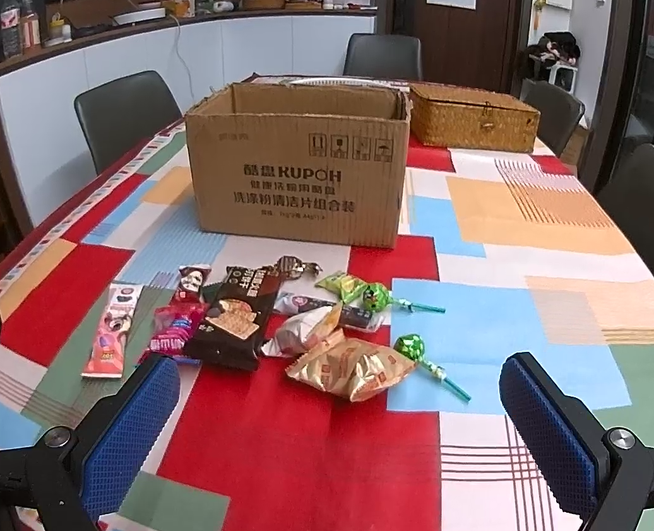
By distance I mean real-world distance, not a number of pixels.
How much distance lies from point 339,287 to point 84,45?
124.8 cm

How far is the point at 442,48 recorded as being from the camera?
217.3 centimetres

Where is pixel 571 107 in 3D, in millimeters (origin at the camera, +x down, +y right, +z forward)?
(-362, 573, 725)

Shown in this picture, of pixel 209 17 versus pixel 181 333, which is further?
pixel 209 17

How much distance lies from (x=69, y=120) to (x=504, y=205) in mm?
1236

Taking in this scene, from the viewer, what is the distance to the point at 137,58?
1.248 m

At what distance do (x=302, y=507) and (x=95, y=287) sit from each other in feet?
1.005

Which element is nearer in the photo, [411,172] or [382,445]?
[382,445]

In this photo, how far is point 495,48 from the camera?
6.875 feet

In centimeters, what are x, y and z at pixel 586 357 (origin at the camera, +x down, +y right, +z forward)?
(8.9, 23.4, 29.1)

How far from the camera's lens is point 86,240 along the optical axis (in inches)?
17.13

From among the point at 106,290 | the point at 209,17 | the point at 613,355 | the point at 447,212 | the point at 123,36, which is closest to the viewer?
the point at 613,355

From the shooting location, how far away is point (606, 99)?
146.2 cm

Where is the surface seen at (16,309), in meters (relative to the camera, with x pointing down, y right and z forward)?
(0.055, -0.341, 0.325)

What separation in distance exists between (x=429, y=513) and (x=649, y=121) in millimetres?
1921

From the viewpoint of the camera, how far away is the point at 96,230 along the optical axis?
45.4cm

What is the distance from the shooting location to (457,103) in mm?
635

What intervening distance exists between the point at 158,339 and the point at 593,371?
0.366m

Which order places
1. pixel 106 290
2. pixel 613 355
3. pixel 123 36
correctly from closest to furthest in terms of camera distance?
pixel 613 355, pixel 106 290, pixel 123 36

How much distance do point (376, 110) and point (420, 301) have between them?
252mm

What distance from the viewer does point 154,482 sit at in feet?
0.700

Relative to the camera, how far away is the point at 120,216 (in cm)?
48.1

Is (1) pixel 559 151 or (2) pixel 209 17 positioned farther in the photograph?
(2) pixel 209 17
